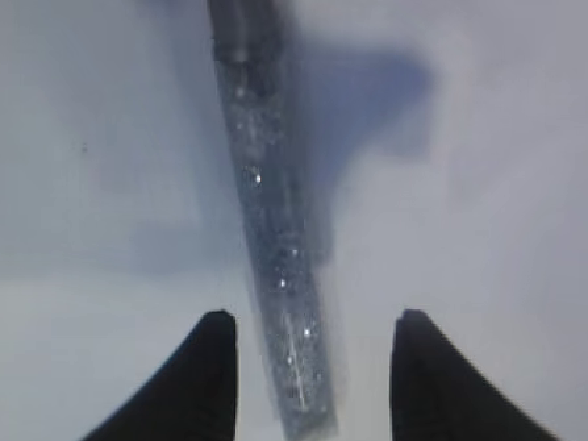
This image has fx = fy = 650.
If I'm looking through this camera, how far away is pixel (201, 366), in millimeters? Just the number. 97
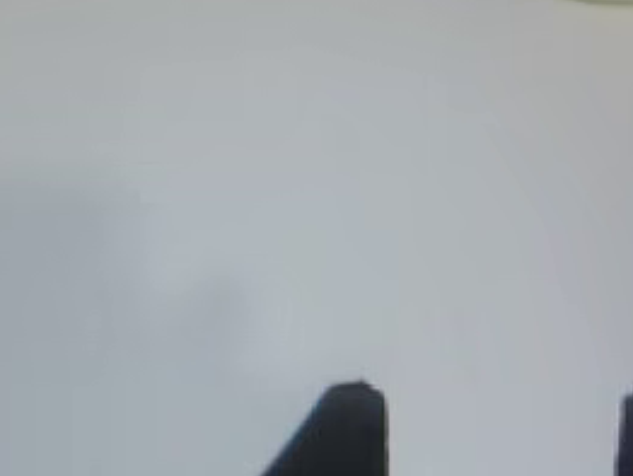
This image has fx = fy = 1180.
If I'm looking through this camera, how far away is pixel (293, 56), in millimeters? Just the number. 498
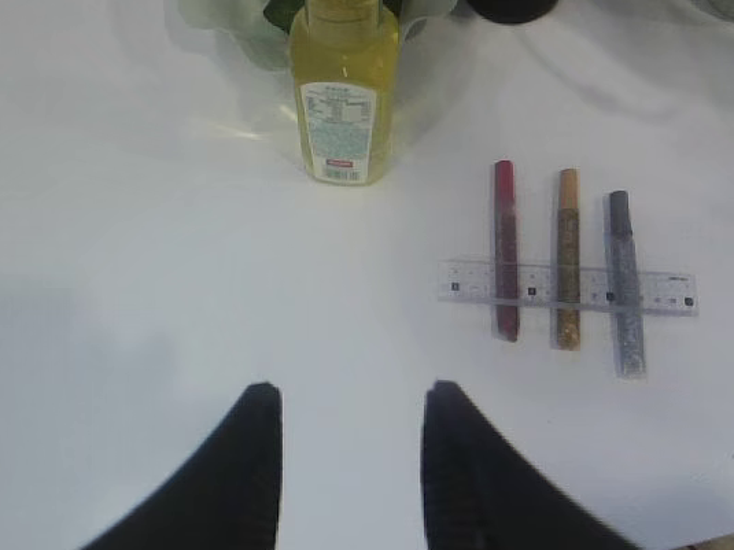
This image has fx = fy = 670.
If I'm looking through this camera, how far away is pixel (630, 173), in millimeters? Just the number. 492
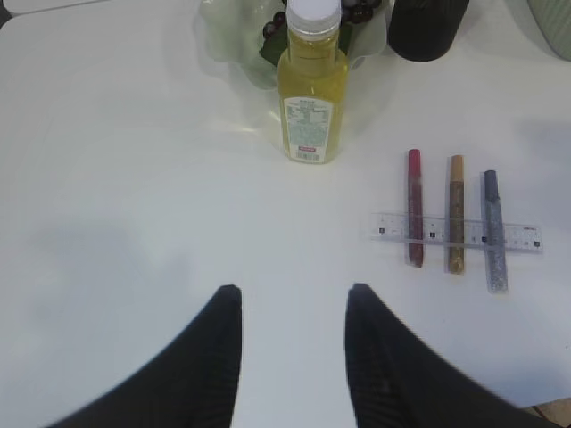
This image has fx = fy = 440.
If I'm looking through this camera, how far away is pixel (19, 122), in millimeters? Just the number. 528
